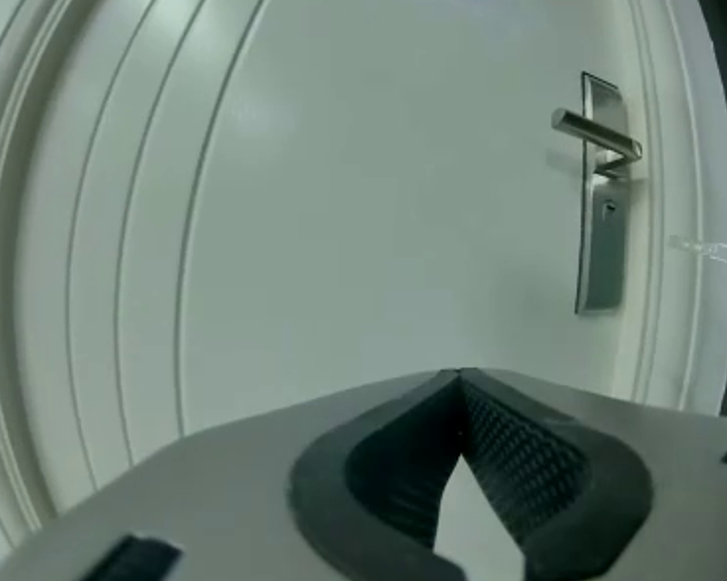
(1) Along the viewing direction, how far away is the spot at pixel x=301, y=119?
[A] 1.7 inches
[B] 5.9 inches
[C] 10.9 inches
[D] 3.2 inches
Solution: C
(2) Along the viewing direction, how far away is the spot at pixel x=613, y=248?
[A] 91.2 inches
[B] 22.1 inches
[C] 10.8 inches
[D] 44.9 inches
Solution: C
(3) Along the viewing direction, how far away is the spot at pixel x=184, y=251?
[A] 6.2 inches
[B] 11.6 inches
Solution: B
(4) Along the viewing direction, how far away is the spot at pixel x=652, y=44?
[A] 5.3 inches
[B] 8.1 inches
[C] 3.5 inches
[D] 12.3 inches
Solution: B
(5) Along the viewing direction, how far away is the spot at pixel x=242, y=248?
[A] 6.2 inches
[B] 11.6 inches
[C] 3.3 inches
[D] 1.8 inches
Solution: B
(6) Along the viewing direction, how far away is the spot at pixel x=694, y=218?
[A] 2.6 inches
[B] 4.8 inches
[C] 16.8 inches
[D] 9.0 inches
Solution: D
